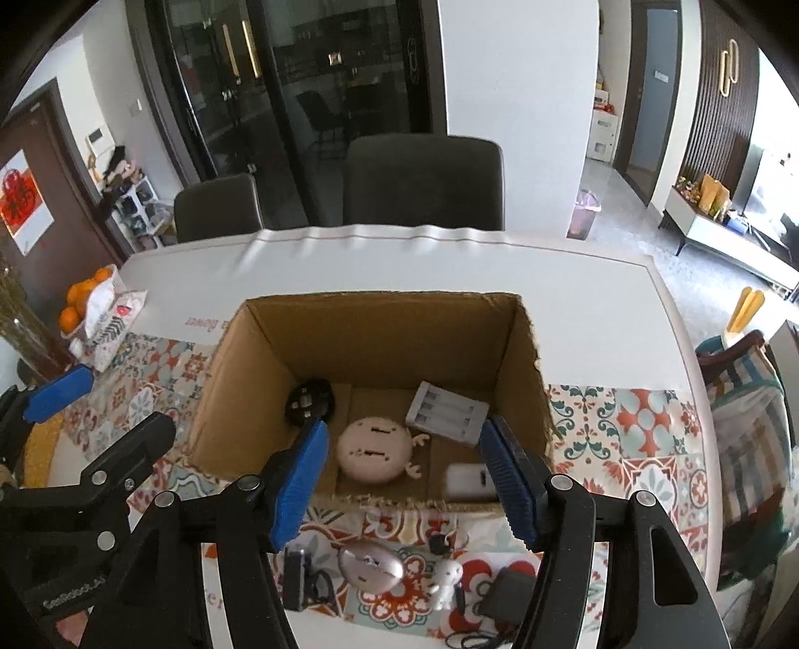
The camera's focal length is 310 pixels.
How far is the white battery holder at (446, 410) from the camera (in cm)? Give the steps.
Physical size ≈ 4.6 cm
Edge pixels: (440, 436), (454, 393)
Apparent size = √((454 − 440)² + (436 − 393)²) = 45 px
Distance = focal length × physical size / apparent size = 310 × 4.6 / 45 = 31.7 cm
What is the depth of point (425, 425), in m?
0.295
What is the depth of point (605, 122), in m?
2.061
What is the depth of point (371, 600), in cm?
22.0
